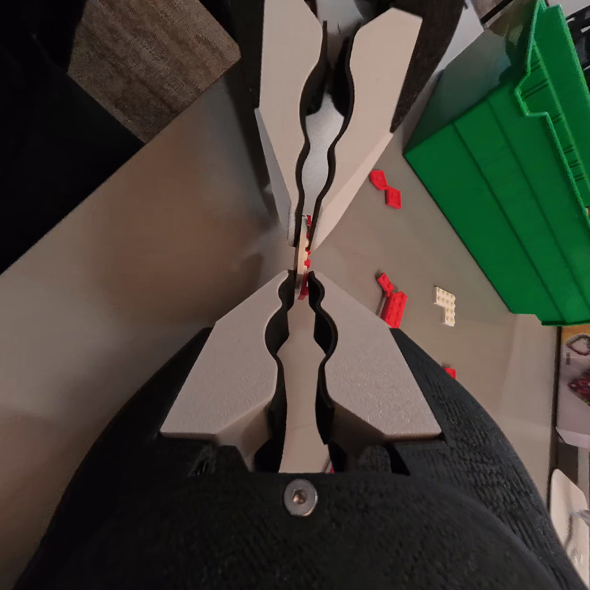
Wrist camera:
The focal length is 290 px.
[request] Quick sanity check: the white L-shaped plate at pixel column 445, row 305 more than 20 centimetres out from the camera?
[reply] yes
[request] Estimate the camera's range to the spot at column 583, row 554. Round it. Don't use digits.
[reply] thirty-seven centimetres
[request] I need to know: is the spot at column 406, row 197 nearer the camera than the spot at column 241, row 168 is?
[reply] no
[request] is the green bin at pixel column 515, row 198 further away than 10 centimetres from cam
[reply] yes
